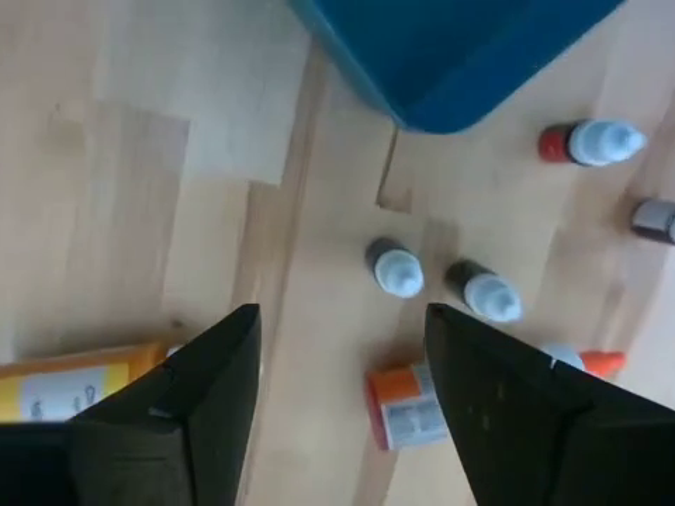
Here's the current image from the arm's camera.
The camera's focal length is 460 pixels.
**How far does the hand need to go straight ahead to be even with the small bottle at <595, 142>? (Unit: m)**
0.079

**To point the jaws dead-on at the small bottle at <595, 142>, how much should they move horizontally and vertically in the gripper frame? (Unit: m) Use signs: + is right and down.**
(+0.097, -0.034)

